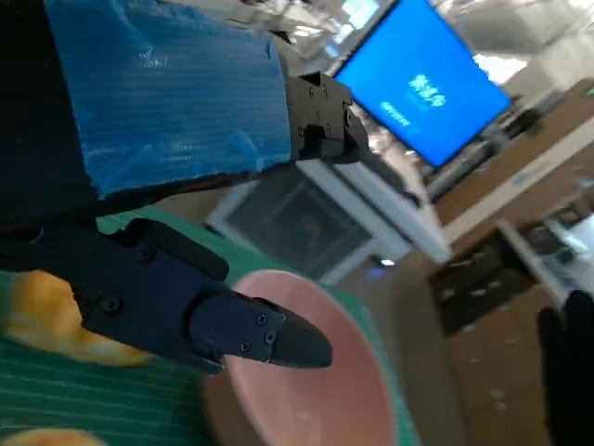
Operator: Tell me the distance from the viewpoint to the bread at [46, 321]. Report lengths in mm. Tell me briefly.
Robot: I'd estimate 246 millimeters.
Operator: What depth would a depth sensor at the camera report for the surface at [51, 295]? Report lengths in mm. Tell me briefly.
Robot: Looks like 254 millimeters.
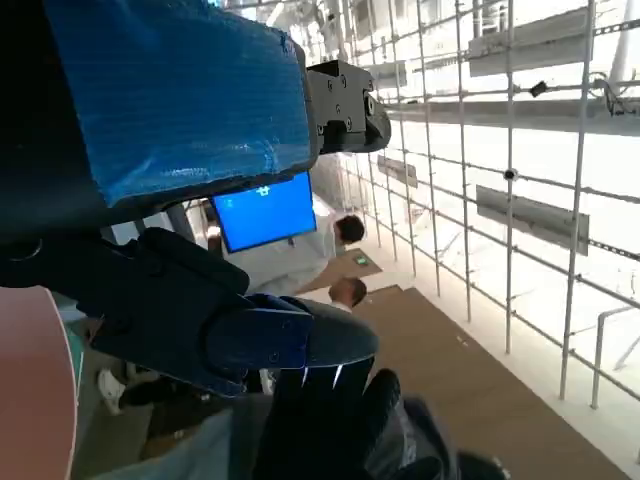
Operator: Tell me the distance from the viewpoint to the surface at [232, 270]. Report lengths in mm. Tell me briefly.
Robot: I'd estimate 80 millimeters.
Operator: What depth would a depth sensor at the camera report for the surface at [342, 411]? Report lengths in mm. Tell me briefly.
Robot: Looks like 191 millimeters.
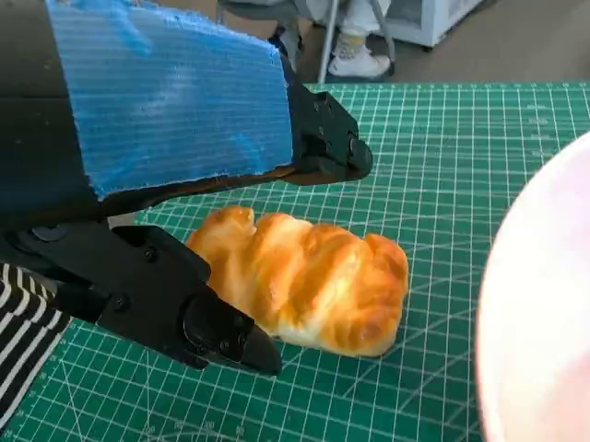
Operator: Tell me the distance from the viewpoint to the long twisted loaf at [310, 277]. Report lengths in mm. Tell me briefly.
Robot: I'd estimate 153 millimeters.
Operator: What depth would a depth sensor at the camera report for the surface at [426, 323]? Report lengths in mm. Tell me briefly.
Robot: Looks like 180 millimeters.
